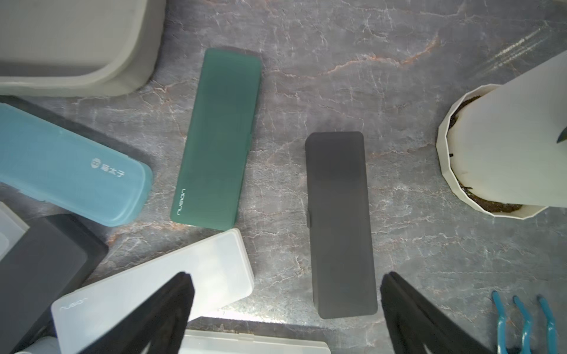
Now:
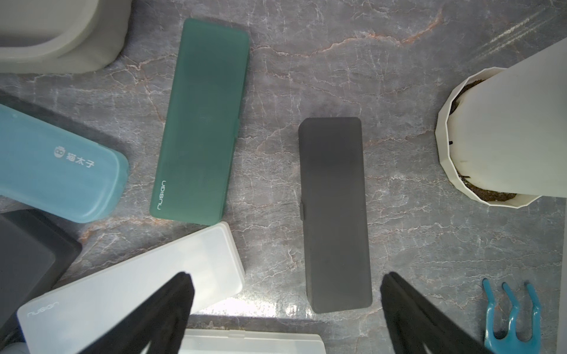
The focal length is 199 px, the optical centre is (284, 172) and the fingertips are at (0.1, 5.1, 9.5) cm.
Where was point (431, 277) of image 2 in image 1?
[438, 288]
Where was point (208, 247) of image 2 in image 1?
[221, 251]
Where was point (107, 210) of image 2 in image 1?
[132, 215]
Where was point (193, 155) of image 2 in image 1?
[210, 166]
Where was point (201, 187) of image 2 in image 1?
[216, 195]
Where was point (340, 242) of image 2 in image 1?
[345, 249]
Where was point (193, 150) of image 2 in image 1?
[210, 162]
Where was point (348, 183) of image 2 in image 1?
[351, 193]
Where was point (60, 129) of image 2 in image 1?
[97, 143]
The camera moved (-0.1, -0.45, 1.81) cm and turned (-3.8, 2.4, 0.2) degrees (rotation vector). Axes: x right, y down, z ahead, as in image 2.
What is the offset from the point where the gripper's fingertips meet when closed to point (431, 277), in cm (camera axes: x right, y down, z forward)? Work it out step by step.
Match in image 1: (438, 288)
Lens distortion: small
Corrected for the turn = (438, 288) rotated by (3.8, -2.4, -0.2) degrees = (420, 267)
Shift in x = 420 − 431 = -11 px
Pixels from centre = 420 − 284 = 136 px
Depth = (focal length × move right − pixels from centre × move ahead) ÷ shift = (199 × (-0.1) − 136 × 1.81) ÷ (-11) = (-19.9 − 246.16) ÷ (-11) = -266.06 ÷ (-11) = 24.2 cm
Right of the camera ≈ 17.9 cm
Down from the camera ≈ 12.0 cm
Offset = (right, down, depth) − fingertips = (17.9, 12.0, 24.2) − (0.1, 5.1, 9.5) = (17.8, 6.9, 14.7) cm
Would closing now pinch that exact spot? no
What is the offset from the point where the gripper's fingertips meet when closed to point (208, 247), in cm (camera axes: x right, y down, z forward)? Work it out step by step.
Match in image 1: (221, 251)
Lens distortion: small
Corrected for the turn = (221, 251) rotated by (3.8, -2.4, -0.2) degrees = (214, 237)
Shift in y = 237 − 247 = -10 px
Pixels from centre = 237 − 172 = 65 px
Depth = (focal length × move down − pixels from centre × move ahead) ÷ shift = (199 × (-0.45) − 65 × 1.81) ÷ (-10) = (-89.55 − 117.65) ÷ (-10) = -207.2 ÷ (-10) = 20.7 cm
Right of the camera ≈ -8.0 cm
Down from the camera ≈ 7.3 cm
Offset = (right, down, depth) − fingertips = (-8.0, 7.3, 20.7) − (0.1, 5.1, 9.5) = (-8.1, 2.2, 11.2) cm
Would closing now pinch that exact spot? no
